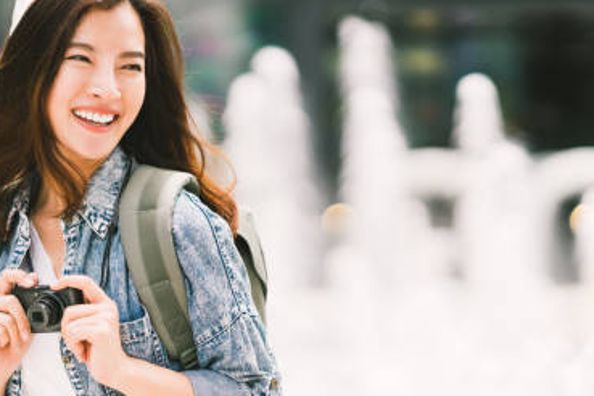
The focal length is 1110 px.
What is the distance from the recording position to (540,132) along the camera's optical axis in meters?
18.0

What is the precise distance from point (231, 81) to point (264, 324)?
16.5 metres

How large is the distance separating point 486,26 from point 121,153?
1726 cm

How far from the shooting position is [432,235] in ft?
54.0

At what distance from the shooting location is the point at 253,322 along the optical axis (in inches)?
55.8

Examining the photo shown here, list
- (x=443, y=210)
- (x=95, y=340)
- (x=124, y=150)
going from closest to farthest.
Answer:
(x=95, y=340) < (x=124, y=150) < (x=443, y=210)

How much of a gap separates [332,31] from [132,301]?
16.9 meters

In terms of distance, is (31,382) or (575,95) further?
(575,95)

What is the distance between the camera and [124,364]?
1.35 meters

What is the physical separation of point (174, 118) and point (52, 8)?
26 cm

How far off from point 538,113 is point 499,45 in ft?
4.24

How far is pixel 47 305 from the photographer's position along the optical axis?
1342mm

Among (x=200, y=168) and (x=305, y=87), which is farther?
(x=305, y=87)

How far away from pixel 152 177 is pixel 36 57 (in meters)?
0.23

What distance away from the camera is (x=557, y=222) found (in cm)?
1656

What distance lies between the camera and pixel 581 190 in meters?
17.4

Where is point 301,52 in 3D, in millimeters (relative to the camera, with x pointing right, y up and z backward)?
(75, 2368, -18084)

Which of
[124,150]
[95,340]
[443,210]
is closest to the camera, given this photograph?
[95,340]

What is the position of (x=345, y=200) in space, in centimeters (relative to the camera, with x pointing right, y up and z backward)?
(75, -4, -1741)

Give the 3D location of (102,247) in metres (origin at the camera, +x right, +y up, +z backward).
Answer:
(-0.26, -0.07, -1.46)

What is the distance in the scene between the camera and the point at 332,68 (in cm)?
1815

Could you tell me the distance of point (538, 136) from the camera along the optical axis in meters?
18.0

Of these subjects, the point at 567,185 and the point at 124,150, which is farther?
the point at 567,185
